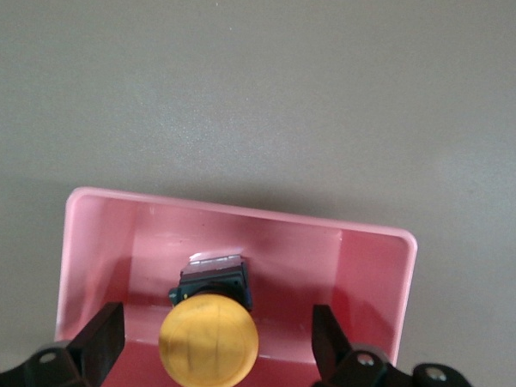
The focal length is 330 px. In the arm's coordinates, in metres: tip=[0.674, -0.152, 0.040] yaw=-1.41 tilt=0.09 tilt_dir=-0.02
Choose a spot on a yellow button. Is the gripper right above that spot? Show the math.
Yellow button: pixel (208, 341)
Going straight down, the gripper lands at: (221, 313)
Offset right in the picture ~ -0.003 m
Offset up in the picture ~ 0.005 m (measured in the arm's xy plane; from this camera angle, the point appears below the landing spot)
Picture right, in the arm's axes = (cos(yaw), sin(yaw)) = (cos(-1.41), sin(-1.41)) = (0.160, -0.987)
Picture up, in the arm's axes = (-sin(yaw), cos(yaw)) = (0.987, 0.160)
Move = offset right * picture right + offset up * picture up = -0.003 * (0.160, -0.987) + 0.005 * (0.987, 0.160) = (0.004, 0.004) m
Goal = tip + move = (0.674, -0.152) + (0.004, 0.004) = (0.678, -0.148) m
Length of the move = sqrt(0.004**2 + 0.004**2) = 0.006 m
Lined up (within 0.02 m)? 0.006 < 0.02, so yes
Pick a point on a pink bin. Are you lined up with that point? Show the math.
Pink bin: pixel (288, 264)
Going straight down, the gripper lands at: (221, 313)
Offset right in the picture ~ 0.041 m
Offset up in the picture ~ 0.013 m
Picture right, in the arm's axes = (cos(yaw), sin(yaw)) = (cos(-1.41), sin(-1.41)) = (0.160, -0.987)
Picture up, in the arm's axes = (-sin(yaw), cos(yaw)) = (0.987, 0.160)
Move = offset right * picture right + offset up * picture up = 0.041 * (0.160, -0.987) + 0.013 * (0.987, 0.160) = (0.019, -0.038) m
Goal = tip + move = (0.674, -0.152) + (0.019, -0.038) = (0.693, -0.190) m
Length of the move = sqrt(0.019**2 + (-0.038)**2) = 0.042 m
Lined up (within 0.02 m)? 0.042 >= 0.02, so no
